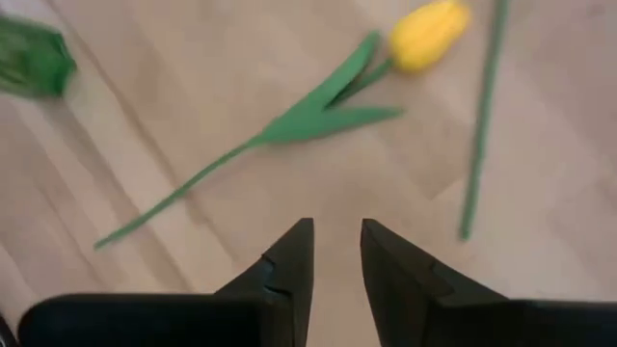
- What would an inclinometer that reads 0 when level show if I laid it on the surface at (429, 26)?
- roughly 5 deg
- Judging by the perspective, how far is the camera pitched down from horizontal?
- roughly 78 deg
